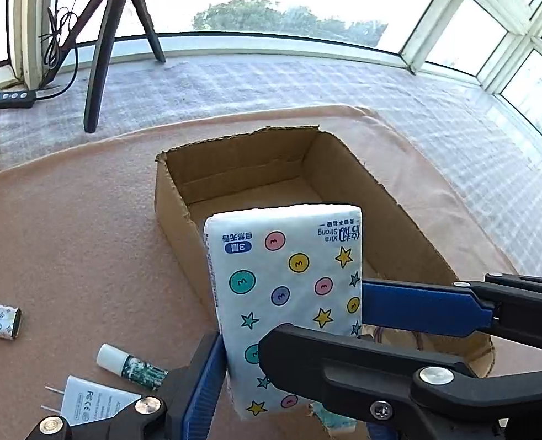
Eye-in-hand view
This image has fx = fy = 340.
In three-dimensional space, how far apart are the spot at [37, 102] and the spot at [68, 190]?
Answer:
17.4 cm
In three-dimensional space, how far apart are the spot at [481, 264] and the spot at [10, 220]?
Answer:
52.1 cm
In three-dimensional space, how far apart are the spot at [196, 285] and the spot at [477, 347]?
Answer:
23.3 cm
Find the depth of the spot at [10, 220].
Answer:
22.6 cm
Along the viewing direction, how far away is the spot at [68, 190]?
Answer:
26.3 cm
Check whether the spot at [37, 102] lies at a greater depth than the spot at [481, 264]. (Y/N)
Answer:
N
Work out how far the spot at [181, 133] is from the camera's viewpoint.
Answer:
35.2 cm
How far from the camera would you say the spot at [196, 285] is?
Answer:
23.8 cm
